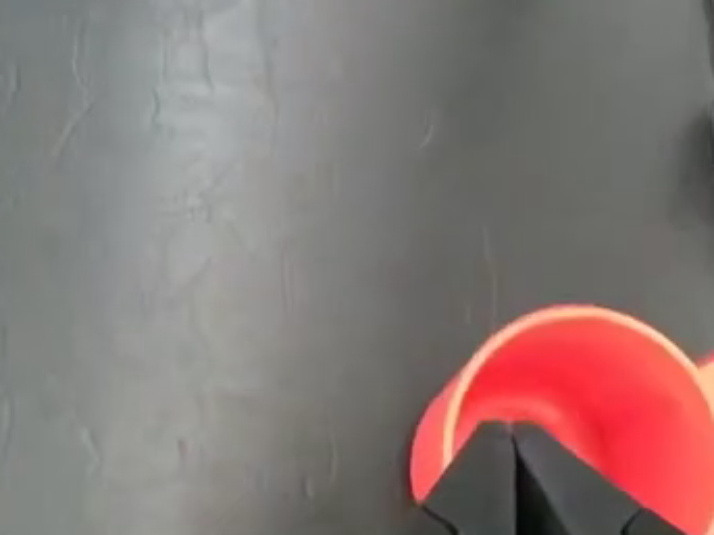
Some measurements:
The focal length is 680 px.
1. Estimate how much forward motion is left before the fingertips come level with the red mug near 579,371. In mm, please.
123 millimeters
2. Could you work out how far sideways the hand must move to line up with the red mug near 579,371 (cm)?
3.6 centimeters right
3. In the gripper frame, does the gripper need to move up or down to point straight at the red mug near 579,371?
down
